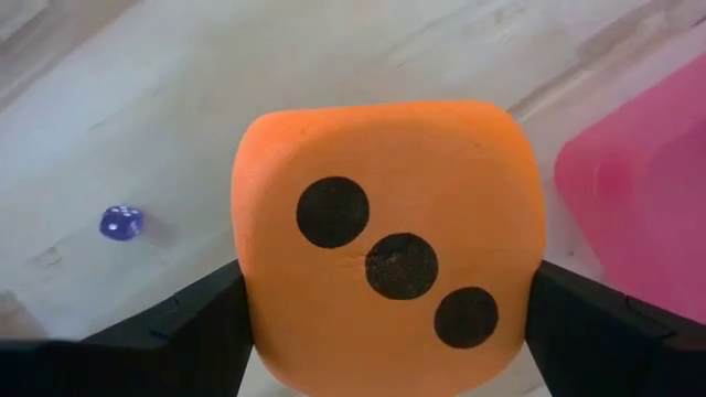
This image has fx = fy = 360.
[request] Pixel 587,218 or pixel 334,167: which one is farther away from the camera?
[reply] pixel 587,218
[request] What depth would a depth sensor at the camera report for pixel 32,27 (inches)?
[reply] approximately 6.6 in
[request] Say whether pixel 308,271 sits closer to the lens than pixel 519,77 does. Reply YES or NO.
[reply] YES
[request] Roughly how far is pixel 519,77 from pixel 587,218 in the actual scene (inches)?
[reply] approximately 3.2 in
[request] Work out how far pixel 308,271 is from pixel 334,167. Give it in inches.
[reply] approximately 1.0 in
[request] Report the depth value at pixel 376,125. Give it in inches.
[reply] approximately 3.1 in
